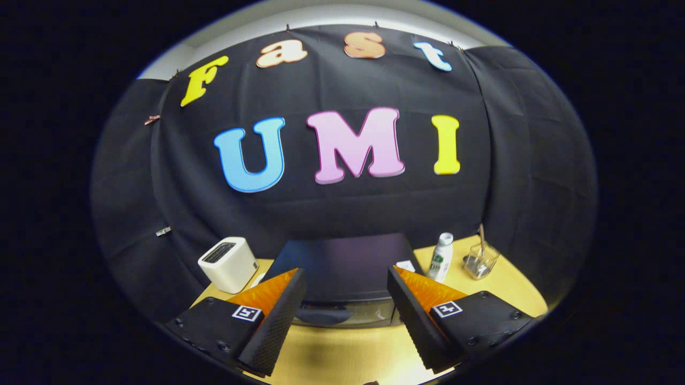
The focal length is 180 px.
the white slot toaster at (228, 263) camera depth:
41.9 cm
the white bottle at (441, 256) camera range:
36.8 cm
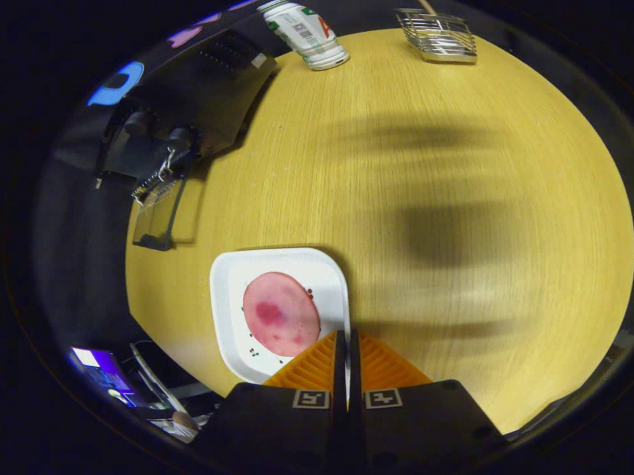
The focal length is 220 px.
the white rounded-square plastic plate at (233, 297) camera depth:
20.7 cm
pixel (393, 249) camera range:
14.1 cm
